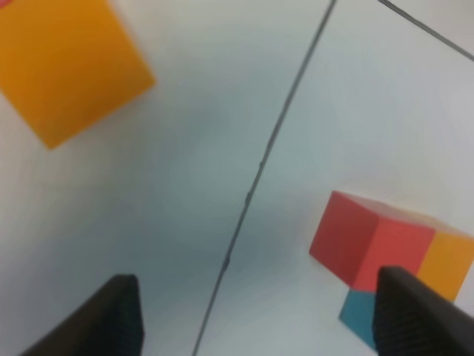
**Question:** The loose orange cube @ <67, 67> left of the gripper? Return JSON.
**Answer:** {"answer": true}

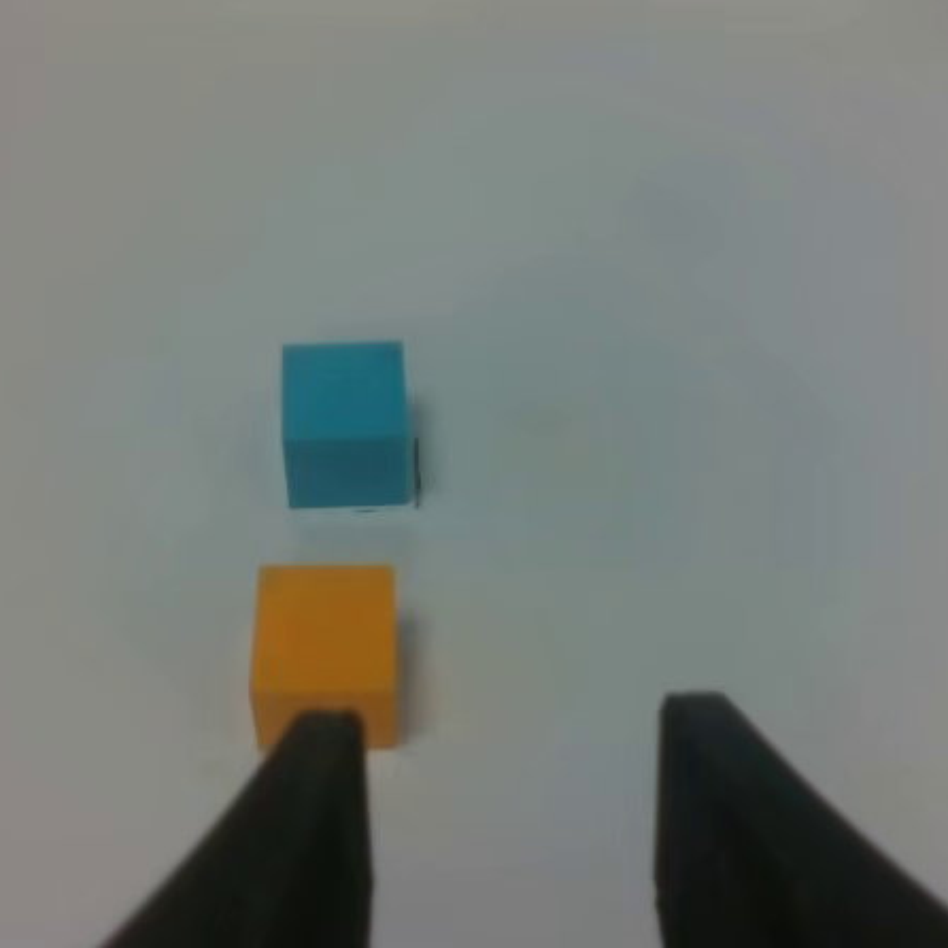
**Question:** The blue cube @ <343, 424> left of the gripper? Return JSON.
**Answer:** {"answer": true}

